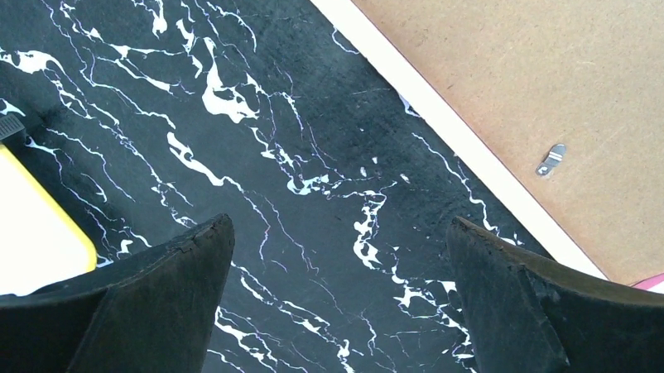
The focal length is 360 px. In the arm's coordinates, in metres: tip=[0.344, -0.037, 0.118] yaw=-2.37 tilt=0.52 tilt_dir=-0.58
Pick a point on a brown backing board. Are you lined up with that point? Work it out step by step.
Brown backing board: pixel (559, 58)
Going straight down, the gripper lands at: (358, 151)
Error right in the picture ≈ 0.116 m
Error up in the picture ≈ 0.062 m
Picture right, in the arm's axes = (cos(yaw), sin(yaw)) = (cos(-2.37), sin(-2.37)) = (-0.717, -0.697)
Picture up, in the arm's axes = (-sin(yaw), cos(yaw)) = (0.697, -0.717)
Move = error right × picture right + error up × picture up = 0.116 × (-0.717, -0.697) + 0.062 × (0.697, -0.717) = (-0.040, -0.125) m
Target = tip + move = (0.344, -0.037) + (-0.040, -0.125) = (0.304, -0.162) m
Distance to move = √((-0.040)² + (-0.125)²) = 0.131 m
Lined up (within 0.02 m)? 0.131 ≥ 0.02, so no
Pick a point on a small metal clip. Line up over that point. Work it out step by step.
Small metal clip: pixel (551, 160)
Going straight down, the gripper lands at: (358, 151)
Error right in the picture ≈ 0.123 m
Error up in the picture ≈ 0.000 m
Picture right, in the arm's axes = (cos(yaw), sin(yaw)) = (cos(-2.37), sin(-2.37)) = (-0.717, -0.697)
Picture up, in the arm's axes = (-sin(yaw), cos(yaw)) = (0.697, -0.717)
Move = error right × picture right + error up × picture up = 0.123 × (-0.717, -0.697) + 0.000 × (0.697, -0.717) = (-0.088, -0.086) m
Target = tip + move = (0.344, -0.037) + (-0.088, -0.086) = (0.256, -0.123) m
Distance to move = √((-0.088)² + (-0.086)²) = 0.123 m
Lined up before moving (within 0.02 m)? 0.123 ≥ 0.02, so no
